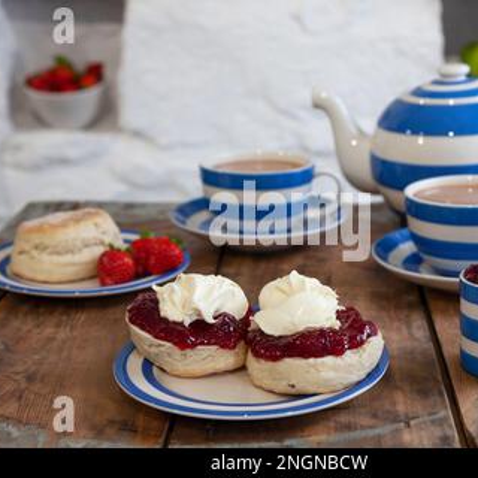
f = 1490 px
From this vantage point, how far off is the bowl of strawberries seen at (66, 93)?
74.1 inches.
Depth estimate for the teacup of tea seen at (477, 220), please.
44.6 inches.
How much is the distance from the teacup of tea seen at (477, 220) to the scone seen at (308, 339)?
9.0 inches.
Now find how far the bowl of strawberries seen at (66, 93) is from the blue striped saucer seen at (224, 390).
38.6 inches.
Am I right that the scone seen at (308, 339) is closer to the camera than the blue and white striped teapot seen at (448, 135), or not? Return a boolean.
True
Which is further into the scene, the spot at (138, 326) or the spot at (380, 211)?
The spot at (380, 211).
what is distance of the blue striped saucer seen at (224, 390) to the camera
38.4 inches.
